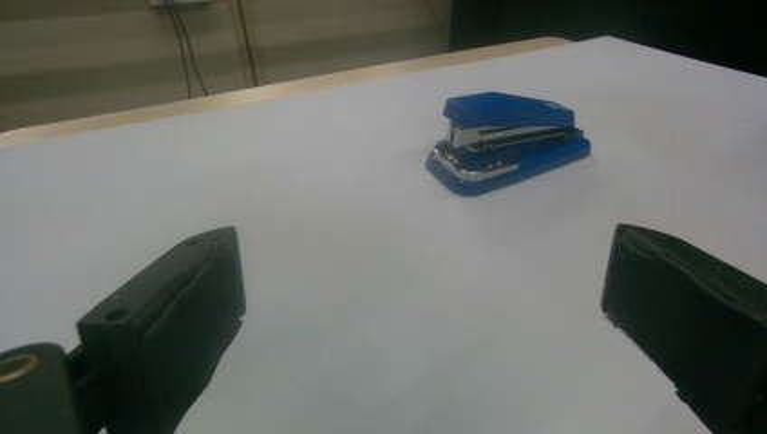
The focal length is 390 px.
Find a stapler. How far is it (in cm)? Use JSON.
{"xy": [514, 138], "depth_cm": 29.2}
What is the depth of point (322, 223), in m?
0.256
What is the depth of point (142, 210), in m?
0.265
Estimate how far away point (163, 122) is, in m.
0.367
